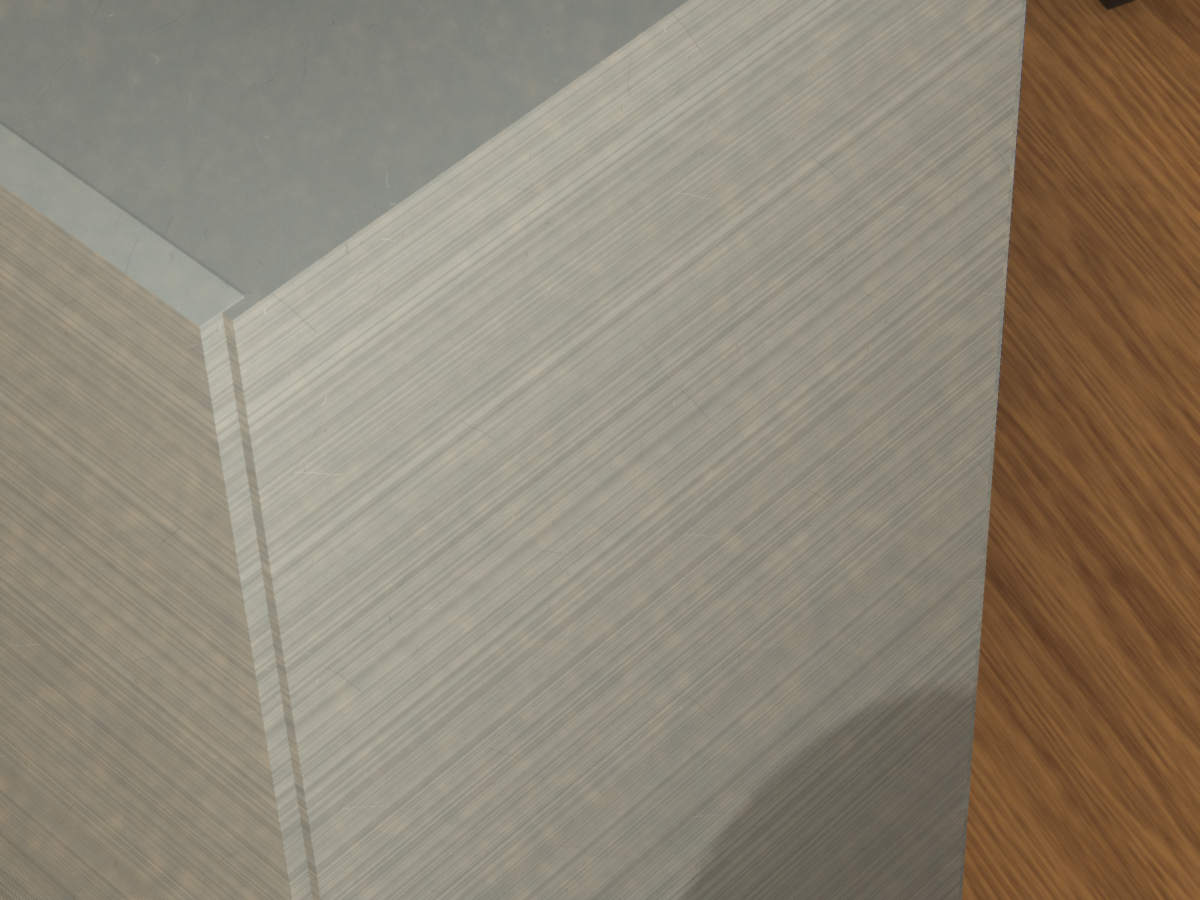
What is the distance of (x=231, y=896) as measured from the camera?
97.3 centimetres

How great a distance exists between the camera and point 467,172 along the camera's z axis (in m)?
0.823

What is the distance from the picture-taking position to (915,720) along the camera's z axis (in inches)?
46.27

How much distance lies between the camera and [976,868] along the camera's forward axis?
2.278m

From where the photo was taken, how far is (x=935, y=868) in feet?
4.115

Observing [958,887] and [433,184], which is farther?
[958,887]

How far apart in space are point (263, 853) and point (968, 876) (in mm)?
1386

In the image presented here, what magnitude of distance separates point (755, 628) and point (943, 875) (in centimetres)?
24.4

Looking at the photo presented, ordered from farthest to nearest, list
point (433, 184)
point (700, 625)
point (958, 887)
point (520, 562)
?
point (958, 887) → point (700, 625) → point (520, 562) → point (433, 184)

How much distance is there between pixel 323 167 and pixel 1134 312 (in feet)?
6.090

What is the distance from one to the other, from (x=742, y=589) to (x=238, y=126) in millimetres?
267

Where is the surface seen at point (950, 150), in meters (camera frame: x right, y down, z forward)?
(0.098, -0.084, 0.992)

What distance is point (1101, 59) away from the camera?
9.224ft

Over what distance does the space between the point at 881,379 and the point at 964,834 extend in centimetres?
28.8

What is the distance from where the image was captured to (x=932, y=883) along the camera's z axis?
4.132ft

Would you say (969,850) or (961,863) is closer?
(961,863)

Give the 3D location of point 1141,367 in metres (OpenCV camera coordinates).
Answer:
(0.394, -0.060, 2.578)

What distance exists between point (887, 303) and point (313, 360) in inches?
9.65

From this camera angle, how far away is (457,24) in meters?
0.852

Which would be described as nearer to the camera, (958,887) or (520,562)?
(520,562)

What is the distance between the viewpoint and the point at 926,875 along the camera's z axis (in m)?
1.251

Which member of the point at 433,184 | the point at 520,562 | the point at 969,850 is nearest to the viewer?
the point at 433,184

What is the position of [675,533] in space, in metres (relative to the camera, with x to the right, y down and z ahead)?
(0.021, 0.023, 0.987)
